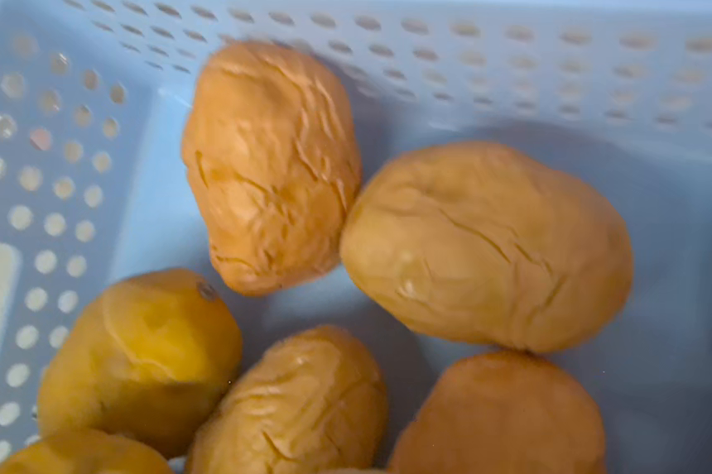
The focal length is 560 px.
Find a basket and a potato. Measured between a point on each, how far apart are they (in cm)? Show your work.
Basket: at (700, 95), depth ≈ 15.7 cm
Potato: at (485, 246), depth ≈ 16.1 cm
Gap across the image ≈ 7.2 cm
Depth gap = 16.1 − 15.7 = 0.4 cm
Straight-line distance = √(gap across the image² + depth gap²) = √(7.2² + 0.4²) = 7.2 cm
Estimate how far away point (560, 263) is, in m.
0.154
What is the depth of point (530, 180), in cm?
16.4
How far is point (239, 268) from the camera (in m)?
0.195
